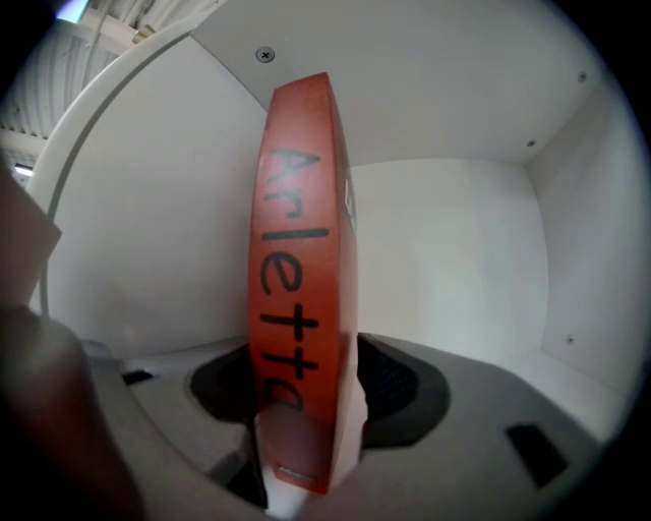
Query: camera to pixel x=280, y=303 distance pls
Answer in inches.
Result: 2.4 in.
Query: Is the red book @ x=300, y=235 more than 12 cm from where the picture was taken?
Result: No.
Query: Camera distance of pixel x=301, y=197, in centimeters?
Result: 6.2 cm.
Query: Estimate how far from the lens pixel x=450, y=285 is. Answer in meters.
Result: 0.159 m.
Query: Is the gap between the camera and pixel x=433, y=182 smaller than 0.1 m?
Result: No.
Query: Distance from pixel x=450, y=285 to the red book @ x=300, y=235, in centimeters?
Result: 20.0 cm.
